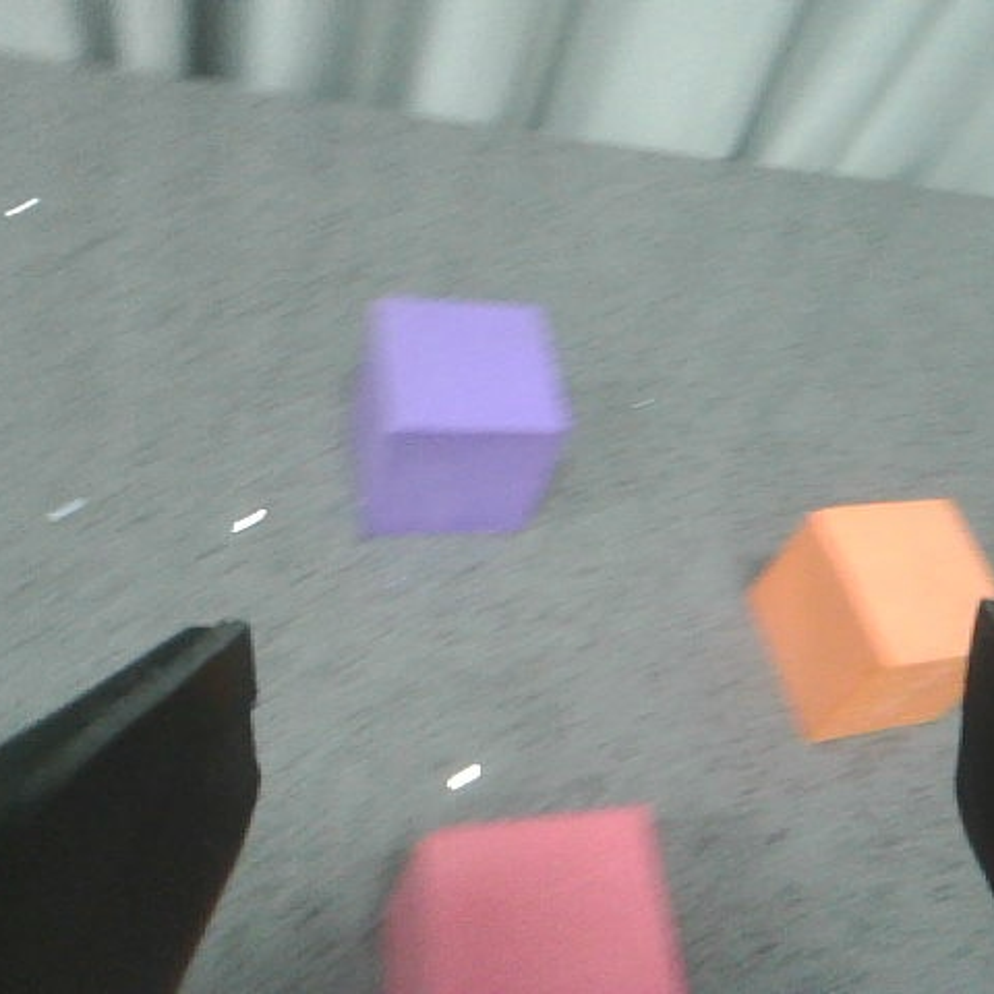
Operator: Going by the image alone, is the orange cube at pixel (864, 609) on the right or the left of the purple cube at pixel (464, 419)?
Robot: right
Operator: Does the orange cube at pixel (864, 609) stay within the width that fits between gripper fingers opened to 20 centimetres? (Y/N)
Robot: Y
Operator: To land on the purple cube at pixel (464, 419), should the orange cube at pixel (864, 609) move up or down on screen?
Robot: up
